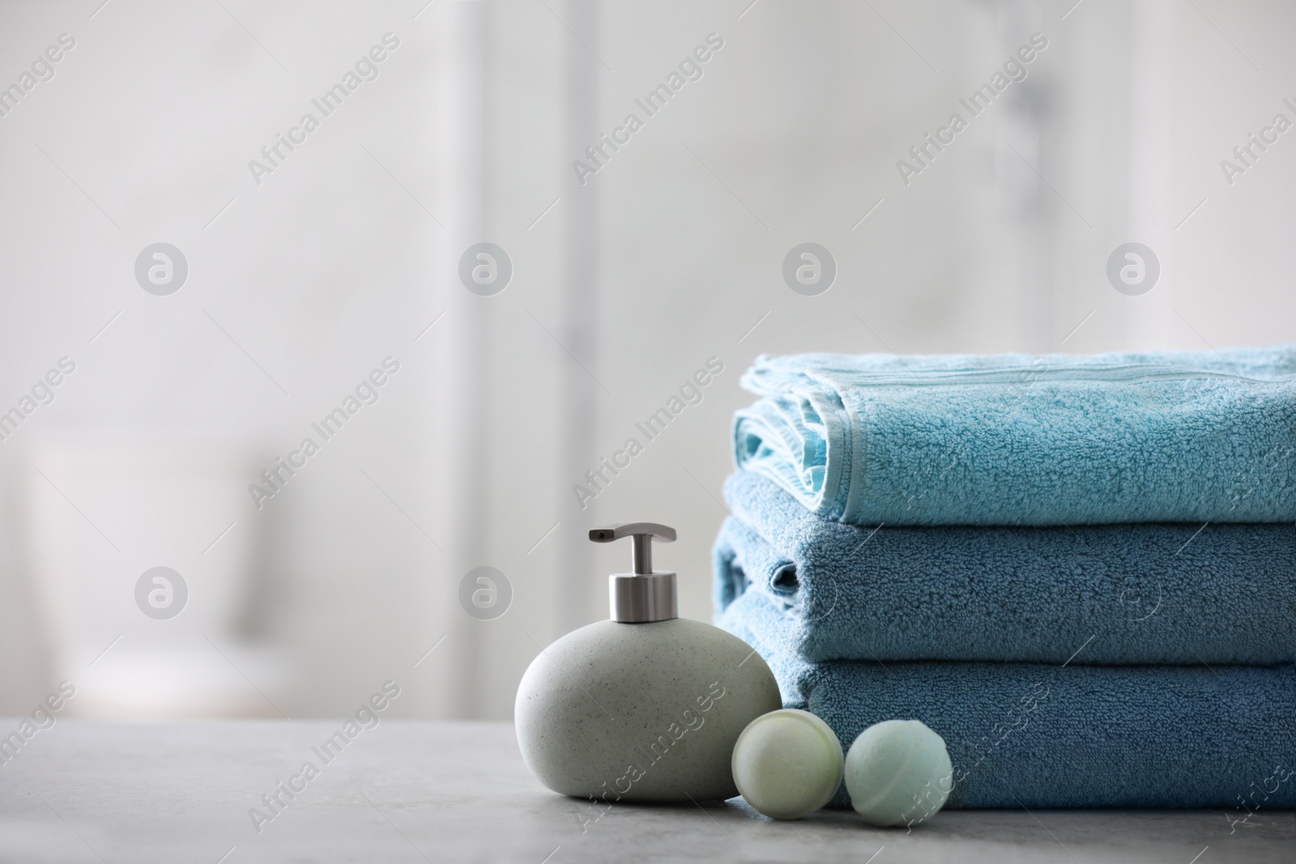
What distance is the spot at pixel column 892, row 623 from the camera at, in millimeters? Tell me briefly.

I'd say 645 millimeters.

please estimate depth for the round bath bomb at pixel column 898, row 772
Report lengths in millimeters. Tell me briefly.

About 613 millimeters from the camera.

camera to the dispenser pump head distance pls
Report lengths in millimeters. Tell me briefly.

Roughly 682 millimeters from the viewpoint.

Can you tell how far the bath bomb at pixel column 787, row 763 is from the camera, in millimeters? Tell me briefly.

Estimated at 619 millimeters.

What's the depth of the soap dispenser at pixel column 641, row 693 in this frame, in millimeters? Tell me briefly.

Around 646 millimeters.

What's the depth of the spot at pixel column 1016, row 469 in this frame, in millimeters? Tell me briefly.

651 millimeters.

